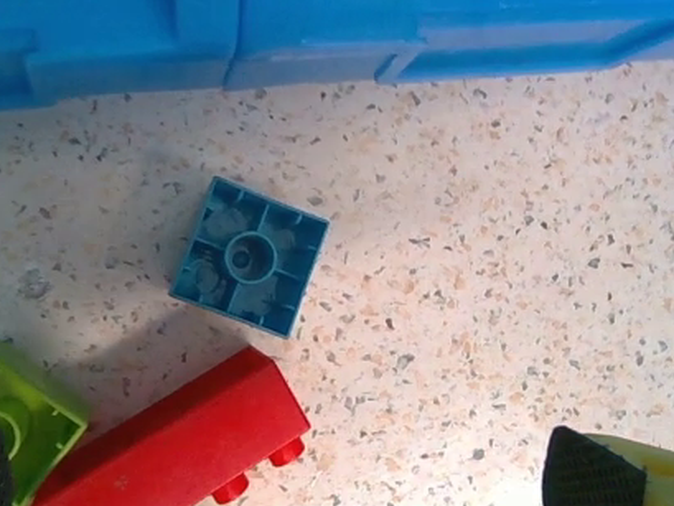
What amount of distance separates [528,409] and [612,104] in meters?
0.102

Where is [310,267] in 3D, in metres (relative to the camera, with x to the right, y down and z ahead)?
(-0.007, 0.004, 0.164)

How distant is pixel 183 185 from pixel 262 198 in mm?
31

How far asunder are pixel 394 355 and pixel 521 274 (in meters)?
0.048

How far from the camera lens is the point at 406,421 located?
0.635ft

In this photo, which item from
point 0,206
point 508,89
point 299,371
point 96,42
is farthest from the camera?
point 508,89

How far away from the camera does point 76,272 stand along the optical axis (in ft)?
0.550

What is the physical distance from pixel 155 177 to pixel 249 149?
0.092 feet

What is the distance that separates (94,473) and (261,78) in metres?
0.098

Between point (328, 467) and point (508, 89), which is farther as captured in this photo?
point (508, 89)

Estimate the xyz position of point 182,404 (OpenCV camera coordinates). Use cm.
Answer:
(-3.8, 3.7, 15.5)

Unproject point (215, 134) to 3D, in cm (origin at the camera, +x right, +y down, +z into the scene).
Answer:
(-3.5, -3.4, 18.0)

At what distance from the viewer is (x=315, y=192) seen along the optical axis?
18.8 cm

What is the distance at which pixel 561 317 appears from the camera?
0.687ft

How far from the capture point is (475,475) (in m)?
0.199

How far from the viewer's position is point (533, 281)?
20.7cm

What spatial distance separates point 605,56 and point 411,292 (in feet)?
0.280

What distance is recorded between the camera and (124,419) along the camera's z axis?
17.0 centimetres

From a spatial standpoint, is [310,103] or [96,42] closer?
[96,42]

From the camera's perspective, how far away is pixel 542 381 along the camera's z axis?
0.207 meters

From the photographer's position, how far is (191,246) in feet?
0.507

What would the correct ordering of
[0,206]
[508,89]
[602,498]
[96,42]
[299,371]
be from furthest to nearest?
[508,89], [299,371], [0,206], [96,42], [602,498]
